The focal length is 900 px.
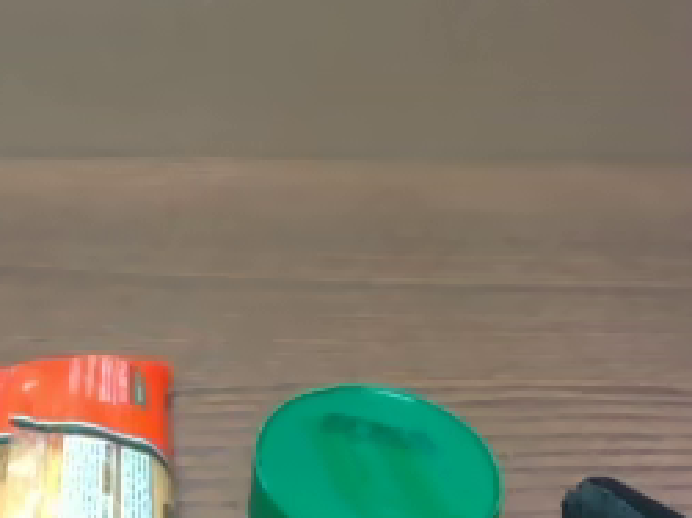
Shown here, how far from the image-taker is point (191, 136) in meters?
0.618

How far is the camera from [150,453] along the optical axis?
1.061ft

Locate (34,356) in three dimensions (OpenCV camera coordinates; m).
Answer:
(-0.146, 0.047, 0.407)

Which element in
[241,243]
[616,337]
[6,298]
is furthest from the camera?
[241,243]

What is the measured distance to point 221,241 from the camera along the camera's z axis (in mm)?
521

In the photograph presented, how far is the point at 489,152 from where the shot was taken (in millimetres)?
658

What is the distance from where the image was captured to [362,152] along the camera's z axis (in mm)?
644

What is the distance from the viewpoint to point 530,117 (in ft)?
2.130

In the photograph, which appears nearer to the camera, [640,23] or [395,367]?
[395,367]

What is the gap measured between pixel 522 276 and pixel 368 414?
264 millimetres

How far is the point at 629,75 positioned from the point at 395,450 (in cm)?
45.7

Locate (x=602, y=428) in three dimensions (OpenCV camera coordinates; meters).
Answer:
(0.103, 0.070, 0.413)

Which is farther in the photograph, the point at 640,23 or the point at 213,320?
the point at 640,23

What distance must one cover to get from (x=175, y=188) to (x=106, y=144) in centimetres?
7.8

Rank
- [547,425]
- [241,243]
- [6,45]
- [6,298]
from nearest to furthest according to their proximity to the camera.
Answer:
[547,425] < [6,298] < [241,243] < [6,45]

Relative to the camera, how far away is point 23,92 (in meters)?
0.583

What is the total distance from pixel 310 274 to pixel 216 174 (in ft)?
0.450

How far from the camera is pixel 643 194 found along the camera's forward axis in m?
0.625

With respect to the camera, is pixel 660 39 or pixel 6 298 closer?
pixel 6 298

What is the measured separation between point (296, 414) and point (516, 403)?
0.177 metres

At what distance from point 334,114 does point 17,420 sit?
36.7cm

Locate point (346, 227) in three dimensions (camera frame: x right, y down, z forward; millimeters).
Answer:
(-2, -19, 548)

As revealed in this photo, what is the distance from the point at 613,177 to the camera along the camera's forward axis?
0.644 metres
